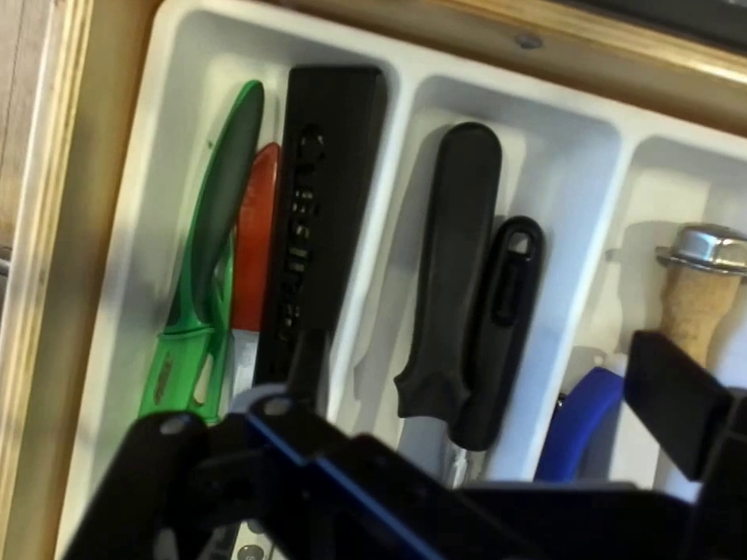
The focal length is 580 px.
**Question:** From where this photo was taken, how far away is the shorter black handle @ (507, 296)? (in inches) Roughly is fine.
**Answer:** 11

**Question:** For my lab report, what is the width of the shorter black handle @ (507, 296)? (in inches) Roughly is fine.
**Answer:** 1

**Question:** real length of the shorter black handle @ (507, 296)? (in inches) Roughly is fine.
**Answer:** 4

